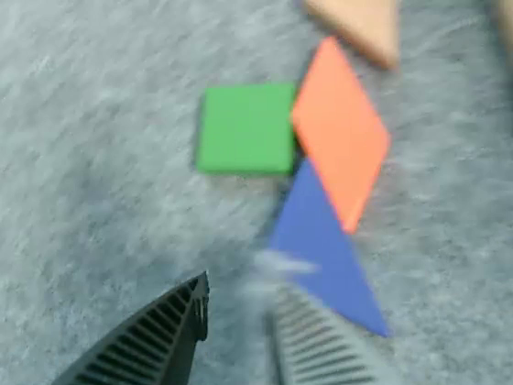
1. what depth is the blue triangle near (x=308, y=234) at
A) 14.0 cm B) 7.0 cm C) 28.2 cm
A) 14.0 cm
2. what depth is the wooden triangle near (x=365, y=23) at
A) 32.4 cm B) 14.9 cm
B) 14.9 cm
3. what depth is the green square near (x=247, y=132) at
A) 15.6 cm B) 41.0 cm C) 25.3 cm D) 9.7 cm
A) 15.6 cm
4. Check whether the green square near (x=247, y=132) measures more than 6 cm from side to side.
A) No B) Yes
A) No
